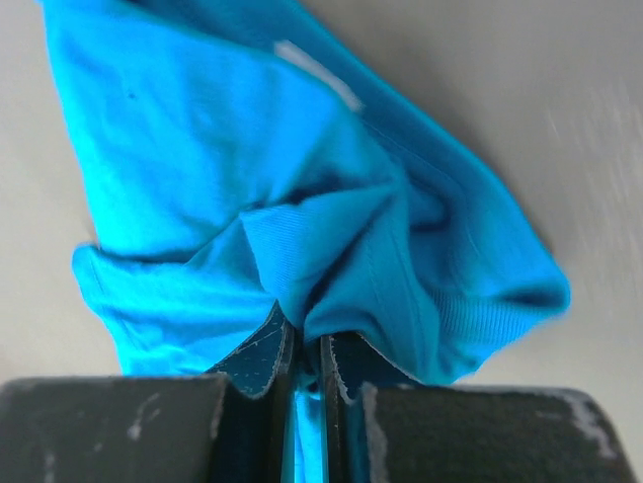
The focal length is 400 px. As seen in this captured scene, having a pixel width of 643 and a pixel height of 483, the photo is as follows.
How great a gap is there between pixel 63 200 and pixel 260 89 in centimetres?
12.3

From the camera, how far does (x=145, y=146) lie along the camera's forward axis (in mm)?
143

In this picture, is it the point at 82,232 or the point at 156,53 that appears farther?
the point at 82,232

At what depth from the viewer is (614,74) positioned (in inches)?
3.42

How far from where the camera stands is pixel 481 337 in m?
0.126

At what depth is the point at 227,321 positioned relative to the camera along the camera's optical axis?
0.168m

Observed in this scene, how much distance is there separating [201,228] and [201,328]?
0.169 ft

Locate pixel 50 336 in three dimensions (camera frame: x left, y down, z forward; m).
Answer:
(0.179, 0.063, 0.258)

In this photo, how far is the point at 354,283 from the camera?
0.375ft

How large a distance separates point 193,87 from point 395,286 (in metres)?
0.087

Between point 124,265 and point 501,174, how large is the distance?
6.20 inches

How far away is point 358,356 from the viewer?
85mm

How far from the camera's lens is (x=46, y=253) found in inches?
8.28

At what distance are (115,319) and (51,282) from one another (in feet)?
0.188

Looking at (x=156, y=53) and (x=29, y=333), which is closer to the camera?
(x=156, y=53)

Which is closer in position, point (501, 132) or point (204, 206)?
point (501, 132)

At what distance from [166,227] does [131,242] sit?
2.5 centimetres

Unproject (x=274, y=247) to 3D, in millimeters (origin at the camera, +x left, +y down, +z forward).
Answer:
(14, 2, 122)

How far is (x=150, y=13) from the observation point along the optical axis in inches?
4.69

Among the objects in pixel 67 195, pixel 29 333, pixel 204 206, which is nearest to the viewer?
pixel 204 206

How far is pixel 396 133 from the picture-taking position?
113 millimetres

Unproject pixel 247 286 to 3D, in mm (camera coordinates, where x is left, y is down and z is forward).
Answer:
(28, 17, 152)

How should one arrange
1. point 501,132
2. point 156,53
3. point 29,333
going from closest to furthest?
point 501,132
point 156,53
point 29,333
